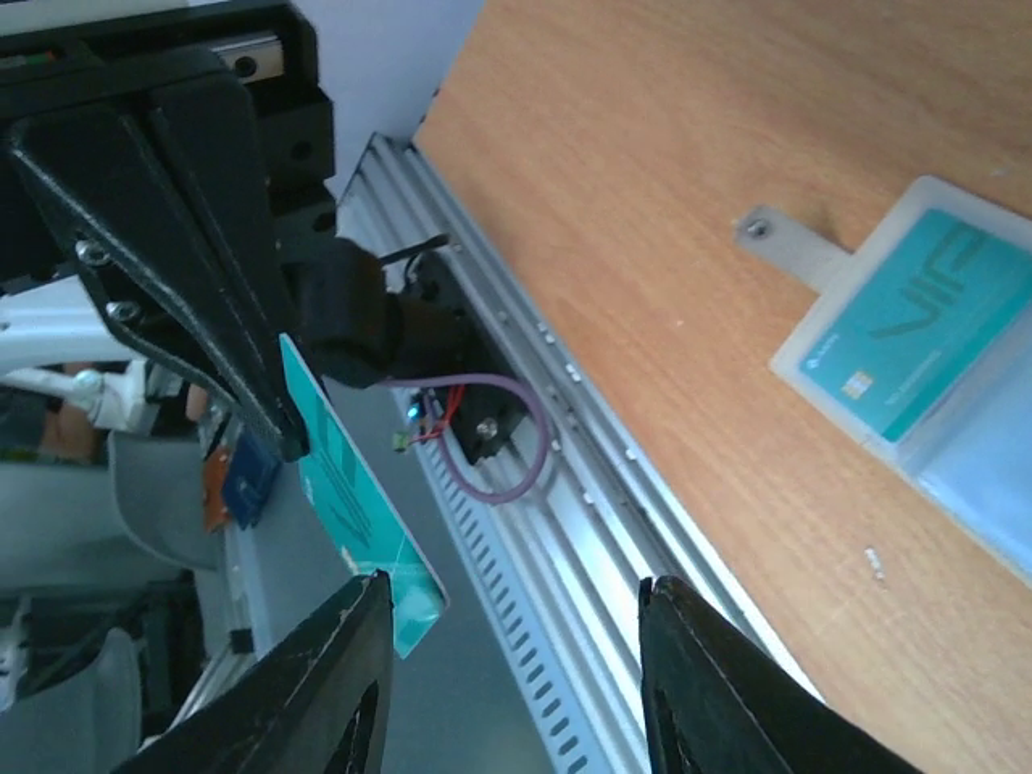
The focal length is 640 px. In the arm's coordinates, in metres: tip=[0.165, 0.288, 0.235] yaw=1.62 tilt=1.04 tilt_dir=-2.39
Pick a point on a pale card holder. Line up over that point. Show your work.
Pale card holder: pixel (968, 423)
Spot straight below the gripper: (955, 578)
Offset right in the picture ≈ 0.015 m
Offset up in the picture ≈ 0.056 m
Picture right, in the arm's axes = (cos(yaw), sin(yaw)) = (cos(1.62), sin(1.62)) = (-0.049, 0.999)
Picture up, in the arm's axes = (-sin(yaw), cos(yaw)) = (-0.999, -0.049)
Move = offset right · picture right + offset up · picture up = 0.015 · (-0.049, 0.999) + 0.056 · (-0.999, -0.049) = (-0.057, 0.012) m
Target = tip + move = (0.165, 0.288) + (-0.057, 0.012) = (0.108, 0.300) m
Length of the move = √((-0.057)² + 0.012²) = 0.058 m
Lined up before moving (within 0.02 m)? 0.058 ≥ 0.02, so no
